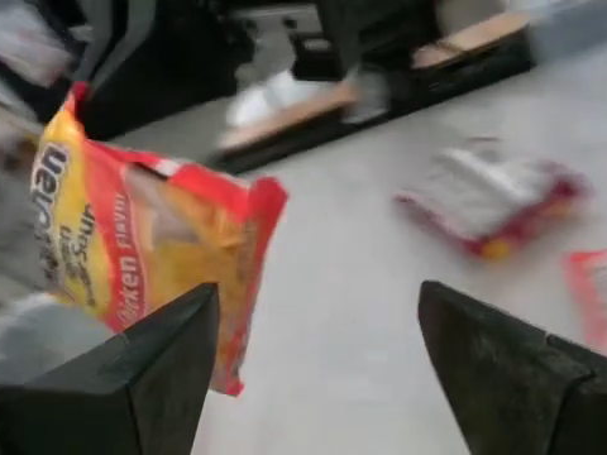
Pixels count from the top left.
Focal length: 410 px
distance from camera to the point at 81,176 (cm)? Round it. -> 15 centimeters
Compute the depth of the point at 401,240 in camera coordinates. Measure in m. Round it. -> 0.41 meters
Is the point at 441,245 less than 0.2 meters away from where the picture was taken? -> No
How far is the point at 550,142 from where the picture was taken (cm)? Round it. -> 40 centimeters
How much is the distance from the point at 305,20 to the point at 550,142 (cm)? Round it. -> 33 centimeters
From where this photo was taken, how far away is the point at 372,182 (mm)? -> 499 millimeters
